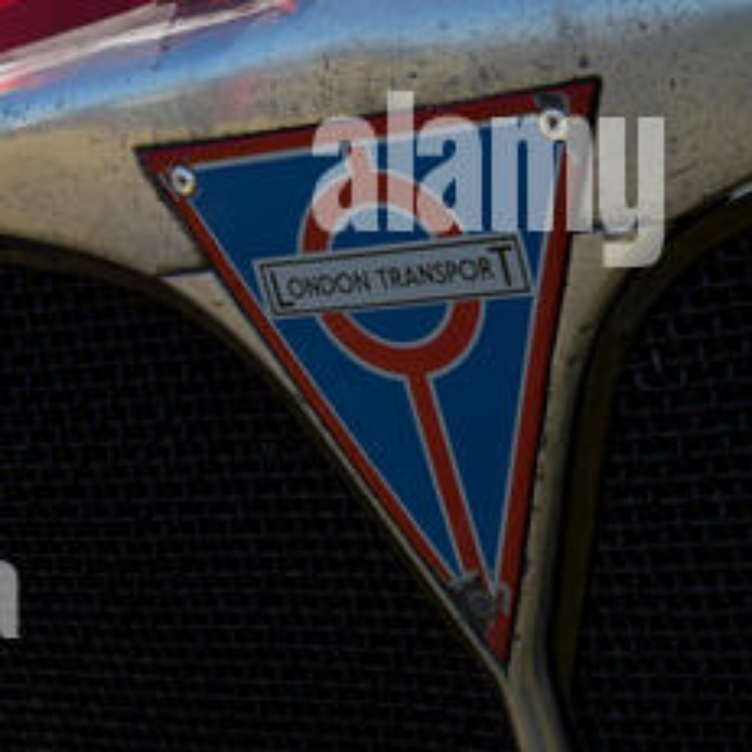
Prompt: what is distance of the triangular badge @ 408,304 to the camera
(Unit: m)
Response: 0.869 m

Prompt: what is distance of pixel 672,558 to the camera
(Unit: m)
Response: 0.889 m

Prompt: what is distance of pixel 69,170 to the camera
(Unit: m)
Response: 0.917 m

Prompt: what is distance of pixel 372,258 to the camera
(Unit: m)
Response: 0.867 m

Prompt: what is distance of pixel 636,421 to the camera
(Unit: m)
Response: 0.875 m

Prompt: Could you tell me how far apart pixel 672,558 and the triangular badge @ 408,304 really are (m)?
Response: 0.110 m

